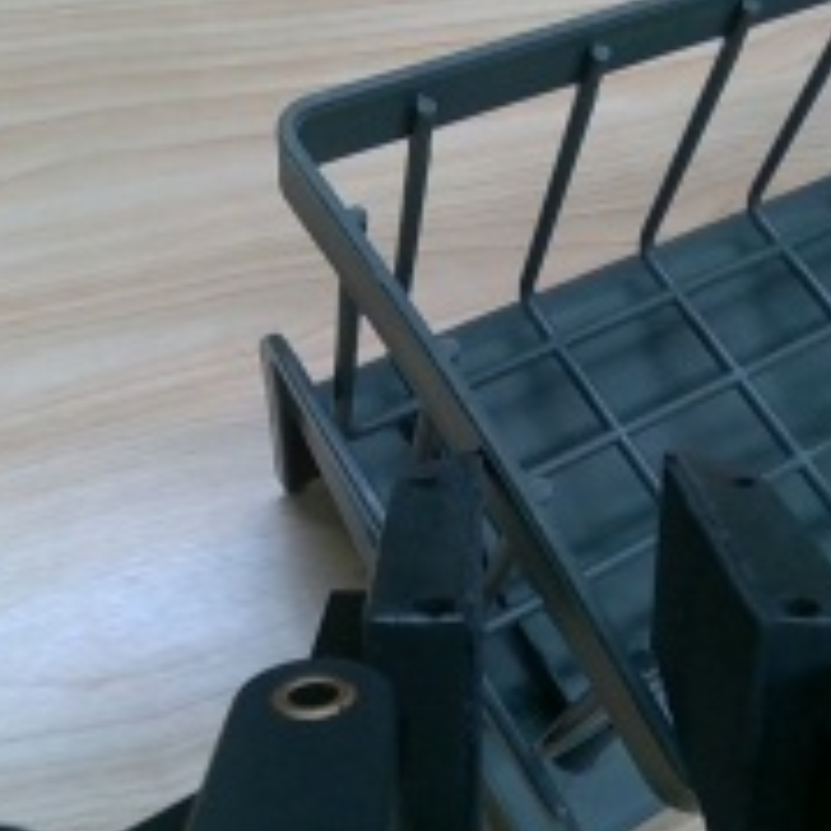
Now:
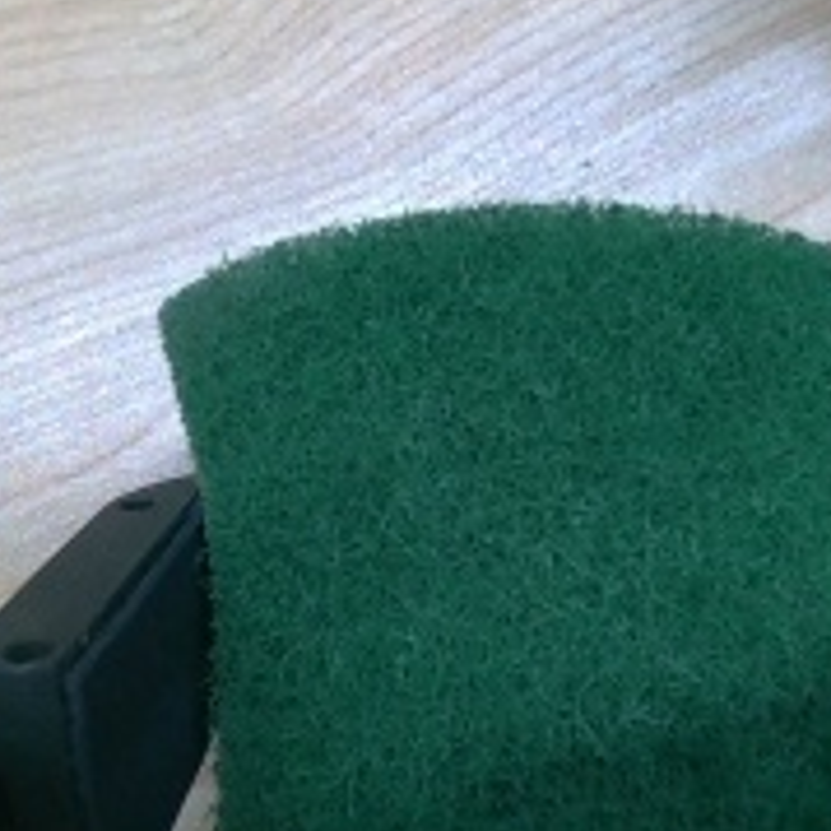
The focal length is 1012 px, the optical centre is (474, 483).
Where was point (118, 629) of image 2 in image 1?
on the gripper
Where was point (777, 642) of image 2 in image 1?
out of view
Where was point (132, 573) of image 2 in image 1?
on the gripper
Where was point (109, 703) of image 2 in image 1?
on the gripper
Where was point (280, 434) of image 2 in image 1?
out of view
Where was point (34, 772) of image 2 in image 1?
on the gripper
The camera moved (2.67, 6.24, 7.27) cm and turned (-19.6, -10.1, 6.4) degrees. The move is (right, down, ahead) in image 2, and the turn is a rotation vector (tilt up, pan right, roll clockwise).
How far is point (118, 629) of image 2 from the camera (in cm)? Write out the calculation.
In image 1: it moves with the camera, so can't triangulate
Estimated depth ~ 7.1 cm
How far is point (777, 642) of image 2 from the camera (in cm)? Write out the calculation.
In image 1: out of view, so can't triangulate
Estimated depth ~ 7.5 cm
